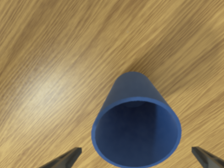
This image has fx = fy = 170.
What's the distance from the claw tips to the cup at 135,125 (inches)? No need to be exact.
3 in.

